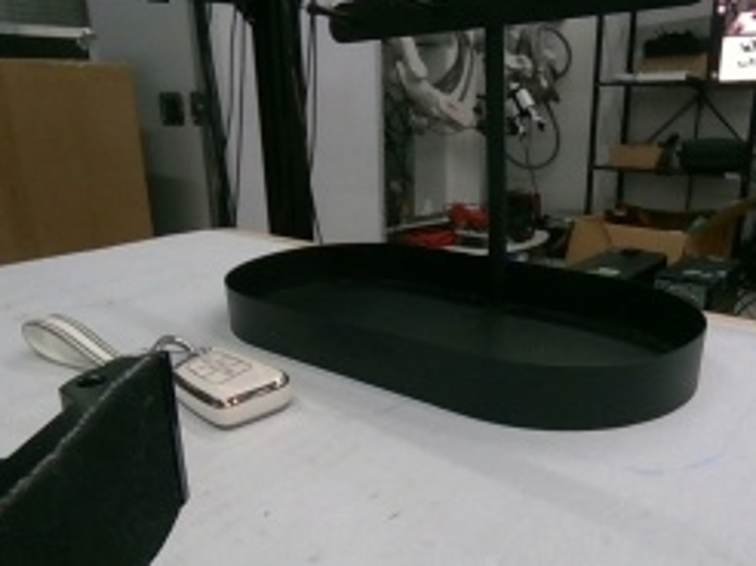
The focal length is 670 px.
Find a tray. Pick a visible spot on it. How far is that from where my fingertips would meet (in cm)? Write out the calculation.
Where the fingertips would meet: at (467, 392), depth: about 11.2 cm
Tray: at (462, 330), depth: about 40.6 cm
Ahead = object depth - fingertip depth = 40.6 - 11.2 = 29.4 cm
Right of the fingertips: about 2.0 cm
Down from the fingertips: about -2.0 cm
Distance = sqrt(ahead^2 + right^2 + down^2) = sqrt(29.4^2 + 2.0^2 + (-2.0)^2) = 29.5 cm
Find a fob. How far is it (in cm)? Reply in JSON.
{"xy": [225, 382], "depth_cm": 30.2}
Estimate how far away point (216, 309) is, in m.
0.463
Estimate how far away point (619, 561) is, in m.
0.204
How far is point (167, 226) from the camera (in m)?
2.665
